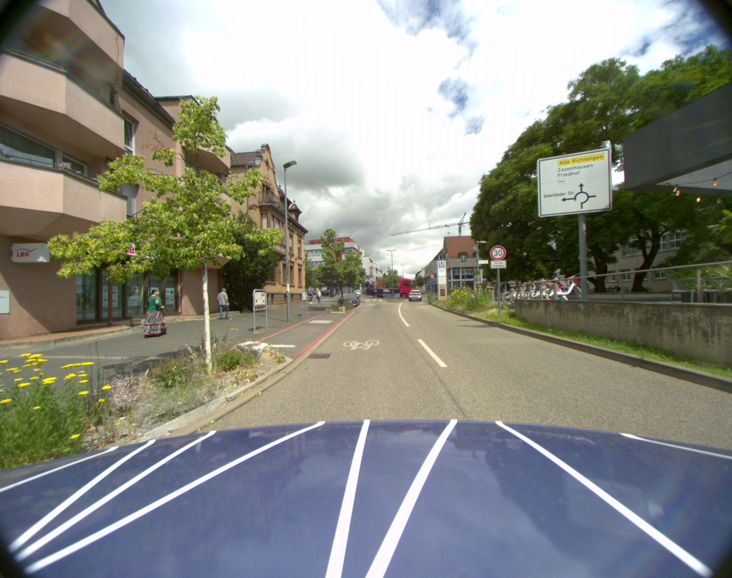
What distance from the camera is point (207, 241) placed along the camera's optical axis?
4296mm

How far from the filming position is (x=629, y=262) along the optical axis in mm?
33741

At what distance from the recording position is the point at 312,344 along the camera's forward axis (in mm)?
8226

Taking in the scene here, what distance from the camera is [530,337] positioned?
24.0ft

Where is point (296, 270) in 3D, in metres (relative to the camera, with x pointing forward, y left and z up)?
(28.97, 8.00, 2.44)

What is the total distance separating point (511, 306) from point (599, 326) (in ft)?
19.0

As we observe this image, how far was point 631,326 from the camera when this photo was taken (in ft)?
18.2

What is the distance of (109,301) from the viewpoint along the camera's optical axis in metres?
9.63

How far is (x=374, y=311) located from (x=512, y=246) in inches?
493

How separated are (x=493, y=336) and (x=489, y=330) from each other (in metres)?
1.11

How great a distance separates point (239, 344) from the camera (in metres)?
8.11

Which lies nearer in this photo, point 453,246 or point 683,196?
point 683,196

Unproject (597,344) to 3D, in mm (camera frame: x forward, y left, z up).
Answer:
(6227, -5574, -1278)

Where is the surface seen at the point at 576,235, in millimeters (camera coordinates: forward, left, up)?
(16767, -13637, 3680)

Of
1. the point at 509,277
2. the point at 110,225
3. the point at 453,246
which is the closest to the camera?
the point at 110,225

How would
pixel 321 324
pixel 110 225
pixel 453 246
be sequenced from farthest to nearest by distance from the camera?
pixel 453 246, pixel 321 324, pixel 110 225

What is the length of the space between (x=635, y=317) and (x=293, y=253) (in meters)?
27.1

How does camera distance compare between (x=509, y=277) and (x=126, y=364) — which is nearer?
(x=126, y=364)

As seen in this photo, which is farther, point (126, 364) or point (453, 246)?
point (453, 246)

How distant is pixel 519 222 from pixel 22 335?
28.5m

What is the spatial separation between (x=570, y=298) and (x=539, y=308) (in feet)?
4.78

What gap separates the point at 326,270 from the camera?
1993cm

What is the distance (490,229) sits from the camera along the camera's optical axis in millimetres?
25172
